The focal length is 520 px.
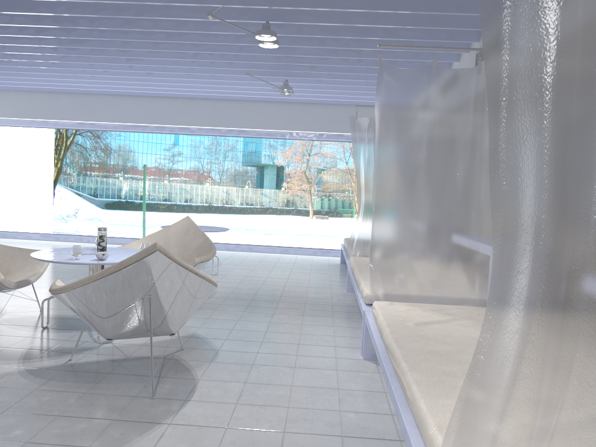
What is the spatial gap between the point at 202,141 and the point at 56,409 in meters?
8.18

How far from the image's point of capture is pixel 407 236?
3277 millimetres

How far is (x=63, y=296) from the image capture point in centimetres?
259

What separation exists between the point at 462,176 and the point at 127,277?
207 centimetres

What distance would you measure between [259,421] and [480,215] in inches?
74.1

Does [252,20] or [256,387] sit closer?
[256,387]

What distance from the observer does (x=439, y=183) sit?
3.24 meters

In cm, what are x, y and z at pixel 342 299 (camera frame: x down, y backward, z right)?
(75, -510, 44)

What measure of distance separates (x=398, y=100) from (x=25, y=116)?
7363 millimetres

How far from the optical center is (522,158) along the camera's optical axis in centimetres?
107

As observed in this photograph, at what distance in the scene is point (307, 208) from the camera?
10080 mm

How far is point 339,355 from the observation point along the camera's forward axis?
10.9 feet

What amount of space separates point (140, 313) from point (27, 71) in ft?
18.8

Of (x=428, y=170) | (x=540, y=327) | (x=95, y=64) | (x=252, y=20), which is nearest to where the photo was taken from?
(x=540, y=327)

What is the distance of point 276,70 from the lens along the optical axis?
609cm

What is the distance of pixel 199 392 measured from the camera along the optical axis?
261cm

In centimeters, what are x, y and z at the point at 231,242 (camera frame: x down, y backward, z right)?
(37, -1020, -132)

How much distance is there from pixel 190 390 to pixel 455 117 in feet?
7.34

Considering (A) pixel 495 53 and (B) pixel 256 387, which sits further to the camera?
(B) pixel 256 387

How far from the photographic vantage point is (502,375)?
1.08 metres

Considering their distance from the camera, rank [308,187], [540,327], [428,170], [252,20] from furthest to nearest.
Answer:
[308,187], [252,20], [428,170], [540,327]

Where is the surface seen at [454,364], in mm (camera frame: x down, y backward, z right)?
(549, -2007, 610)

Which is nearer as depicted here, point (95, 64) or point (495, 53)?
point (495, 53)
